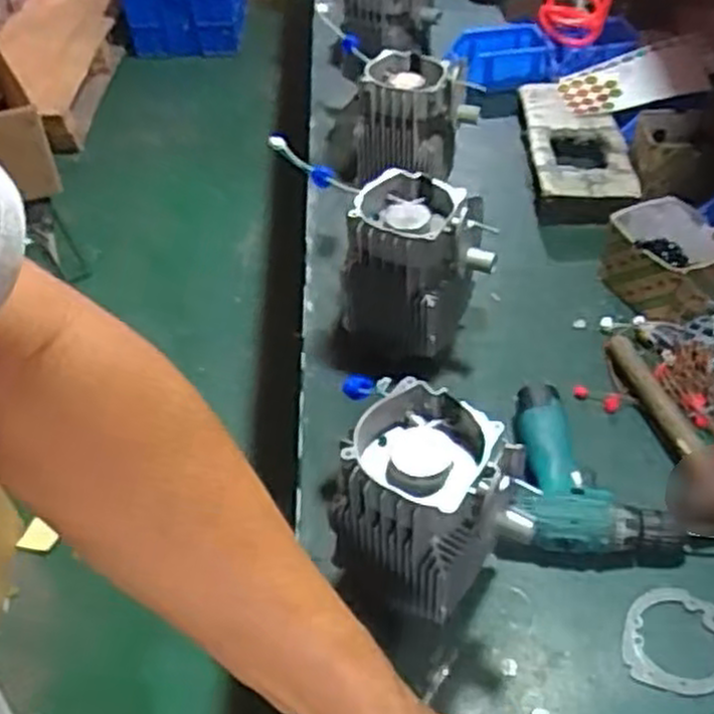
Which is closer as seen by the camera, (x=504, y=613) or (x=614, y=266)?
(x=504, y=613)

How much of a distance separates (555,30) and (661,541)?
108.7 cm

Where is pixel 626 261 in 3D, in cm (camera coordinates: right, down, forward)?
(34.5, -12.1, 101.3)

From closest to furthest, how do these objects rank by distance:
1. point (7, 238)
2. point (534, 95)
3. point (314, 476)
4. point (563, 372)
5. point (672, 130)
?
1. point (7, 238)
2. point (314, 476)
3. point (563, 372)
4. point (672, 130)
5. point (534, 95)

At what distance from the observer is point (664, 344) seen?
970 millimetres

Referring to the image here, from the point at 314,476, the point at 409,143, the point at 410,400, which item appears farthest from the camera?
the point at 409,143

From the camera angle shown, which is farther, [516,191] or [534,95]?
[534,95]

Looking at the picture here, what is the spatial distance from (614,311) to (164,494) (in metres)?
0.81

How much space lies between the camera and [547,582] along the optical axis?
2.503ft

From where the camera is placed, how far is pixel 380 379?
0.88 metres

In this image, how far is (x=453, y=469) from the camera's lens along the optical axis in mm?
653

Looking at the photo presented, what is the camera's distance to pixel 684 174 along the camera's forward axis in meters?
1.18

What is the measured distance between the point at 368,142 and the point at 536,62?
0.48 m

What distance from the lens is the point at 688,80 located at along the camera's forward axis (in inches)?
51.25

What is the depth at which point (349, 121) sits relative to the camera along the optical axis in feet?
4.53

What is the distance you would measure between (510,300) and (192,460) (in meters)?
0.80

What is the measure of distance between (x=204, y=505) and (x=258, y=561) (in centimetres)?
3.6

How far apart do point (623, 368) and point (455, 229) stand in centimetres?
27.5

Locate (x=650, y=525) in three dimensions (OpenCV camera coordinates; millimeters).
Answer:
(287, 165, 759)

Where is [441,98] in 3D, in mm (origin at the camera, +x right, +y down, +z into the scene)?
(115, -341, 1078)

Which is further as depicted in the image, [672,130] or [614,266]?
[672,130]

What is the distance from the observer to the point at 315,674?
36.9 centimetres

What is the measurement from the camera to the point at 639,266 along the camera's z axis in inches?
39.36
